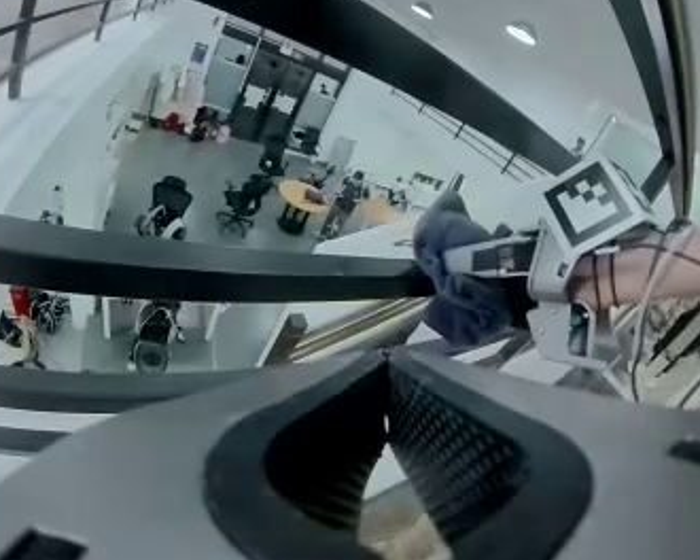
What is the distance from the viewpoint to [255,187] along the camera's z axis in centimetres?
491.3

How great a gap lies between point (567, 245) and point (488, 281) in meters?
0.09

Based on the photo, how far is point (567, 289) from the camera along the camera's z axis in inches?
8.53

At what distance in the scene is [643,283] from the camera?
0.19 metres

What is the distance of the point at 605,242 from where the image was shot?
193 mm

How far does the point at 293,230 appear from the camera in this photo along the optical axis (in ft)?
20.88

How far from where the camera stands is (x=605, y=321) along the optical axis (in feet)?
0.76

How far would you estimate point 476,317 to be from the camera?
0.31 metres

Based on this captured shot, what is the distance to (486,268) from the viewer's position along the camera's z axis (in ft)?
0.90

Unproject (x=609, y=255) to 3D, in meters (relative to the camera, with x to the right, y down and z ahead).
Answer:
(0.195, -0.008, 0.201)

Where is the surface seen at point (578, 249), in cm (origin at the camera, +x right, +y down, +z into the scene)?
(16.3, -1.4, 19.9)

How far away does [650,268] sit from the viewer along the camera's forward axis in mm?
186

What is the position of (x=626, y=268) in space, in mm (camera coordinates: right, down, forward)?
(207, 4, 196)
